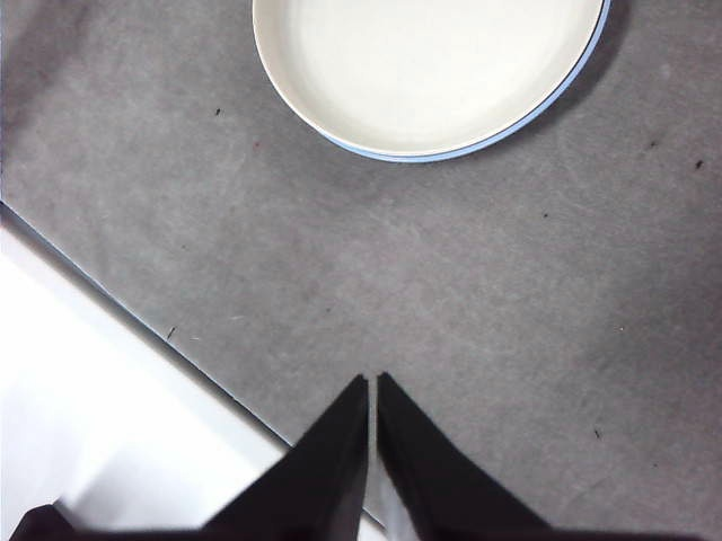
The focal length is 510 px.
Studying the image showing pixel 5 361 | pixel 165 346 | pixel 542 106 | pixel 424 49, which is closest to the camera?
pixel 542 106

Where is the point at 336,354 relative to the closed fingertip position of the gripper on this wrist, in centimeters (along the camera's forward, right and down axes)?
(18.7, -2.1, 2.3)

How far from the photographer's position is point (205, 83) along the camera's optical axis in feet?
1.223

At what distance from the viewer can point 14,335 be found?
388 mm

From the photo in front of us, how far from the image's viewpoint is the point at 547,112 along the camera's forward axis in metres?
0.295

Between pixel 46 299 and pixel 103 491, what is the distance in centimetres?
14.8

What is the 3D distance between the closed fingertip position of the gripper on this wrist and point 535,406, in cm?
17.7

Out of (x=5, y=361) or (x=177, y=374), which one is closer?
(x=177, y=374)

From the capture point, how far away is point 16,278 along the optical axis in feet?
1.301

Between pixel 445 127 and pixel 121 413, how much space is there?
285mm

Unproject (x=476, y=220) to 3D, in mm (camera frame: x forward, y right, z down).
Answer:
(297, 62, -28)

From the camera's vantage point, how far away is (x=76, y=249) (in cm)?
38.6

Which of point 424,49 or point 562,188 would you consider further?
point 424,49

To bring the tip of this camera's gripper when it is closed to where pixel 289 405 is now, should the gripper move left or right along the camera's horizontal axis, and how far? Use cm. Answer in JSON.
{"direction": "left", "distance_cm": 5.1}

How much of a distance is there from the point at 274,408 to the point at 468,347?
12.6 cm

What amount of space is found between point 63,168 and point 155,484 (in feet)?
0.827

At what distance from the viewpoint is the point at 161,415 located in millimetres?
338

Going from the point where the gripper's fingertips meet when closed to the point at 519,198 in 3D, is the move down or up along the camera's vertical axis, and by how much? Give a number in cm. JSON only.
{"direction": "up", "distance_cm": 7.0}

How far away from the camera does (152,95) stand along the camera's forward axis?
0.386 meters

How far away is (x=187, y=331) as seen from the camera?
0.345m

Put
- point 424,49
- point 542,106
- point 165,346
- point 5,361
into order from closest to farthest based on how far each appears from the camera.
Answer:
point 542,106
point 424,49
point 165,346
point 5,361

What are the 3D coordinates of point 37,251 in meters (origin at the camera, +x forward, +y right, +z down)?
(0.397, -0.258, -0.013)

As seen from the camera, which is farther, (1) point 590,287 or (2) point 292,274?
(2) point 292,274

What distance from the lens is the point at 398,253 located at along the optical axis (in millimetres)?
308

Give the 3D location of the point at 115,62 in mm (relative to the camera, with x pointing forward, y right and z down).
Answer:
(404, -201, -163)

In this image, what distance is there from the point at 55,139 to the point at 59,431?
227 mm

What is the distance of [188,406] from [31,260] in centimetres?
18.4
